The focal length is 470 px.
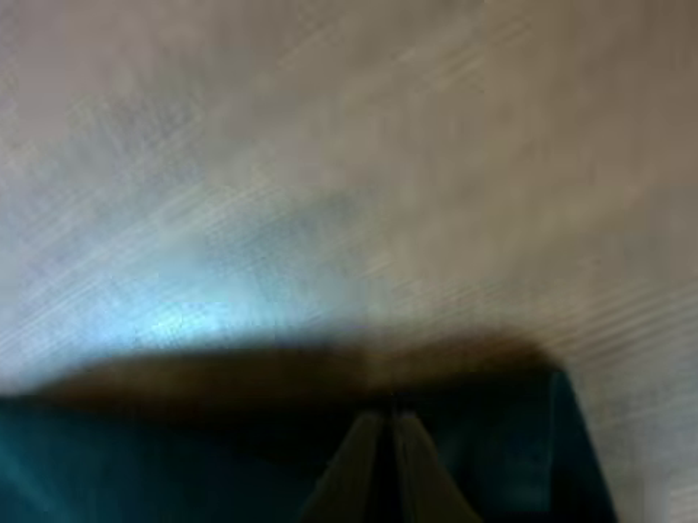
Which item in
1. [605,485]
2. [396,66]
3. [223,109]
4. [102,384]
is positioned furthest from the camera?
[102,384]

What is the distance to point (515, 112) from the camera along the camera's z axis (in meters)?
0.16

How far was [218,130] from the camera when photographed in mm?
206

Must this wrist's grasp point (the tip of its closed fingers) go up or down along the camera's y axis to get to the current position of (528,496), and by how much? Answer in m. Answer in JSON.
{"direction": "down", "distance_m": 0.047}

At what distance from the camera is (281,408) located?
0.641 ft

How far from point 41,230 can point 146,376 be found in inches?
3.76

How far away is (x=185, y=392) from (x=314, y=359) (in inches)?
2.62

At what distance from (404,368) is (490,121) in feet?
0.31

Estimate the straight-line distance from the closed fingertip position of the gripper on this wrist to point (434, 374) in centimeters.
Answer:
8.0

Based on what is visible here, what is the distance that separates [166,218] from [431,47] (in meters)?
0.14

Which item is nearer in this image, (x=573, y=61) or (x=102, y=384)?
(x=573, y=61)

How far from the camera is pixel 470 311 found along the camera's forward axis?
16.5 cm

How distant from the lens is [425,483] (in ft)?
0.21

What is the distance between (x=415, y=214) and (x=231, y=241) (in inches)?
3.16

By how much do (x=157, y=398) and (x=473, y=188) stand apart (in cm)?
16.7

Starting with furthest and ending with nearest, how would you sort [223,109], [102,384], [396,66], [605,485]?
[102,384]
[223,109]
[396,66]
[605,485]

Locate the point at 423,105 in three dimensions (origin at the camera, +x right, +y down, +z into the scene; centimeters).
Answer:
(2.8, -5.7, 17.1)

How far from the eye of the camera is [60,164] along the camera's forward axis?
243mm

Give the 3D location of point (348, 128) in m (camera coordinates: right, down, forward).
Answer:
(0.000, -0.051, 0.182)

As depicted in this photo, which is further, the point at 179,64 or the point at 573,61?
the point at 179,64

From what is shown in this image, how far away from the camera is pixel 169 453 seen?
21.6 centimetres

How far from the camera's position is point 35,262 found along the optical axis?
0.25 m

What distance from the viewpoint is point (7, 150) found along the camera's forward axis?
0.26 metres

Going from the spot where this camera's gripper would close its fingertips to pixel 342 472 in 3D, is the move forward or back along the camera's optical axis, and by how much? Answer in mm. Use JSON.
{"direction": "back", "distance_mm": 28}

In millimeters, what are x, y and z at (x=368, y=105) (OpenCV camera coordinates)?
(8, -59, 179)

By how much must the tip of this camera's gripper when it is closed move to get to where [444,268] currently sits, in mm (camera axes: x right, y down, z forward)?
(27, -32, 74)

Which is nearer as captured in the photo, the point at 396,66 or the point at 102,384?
the point at 396,66
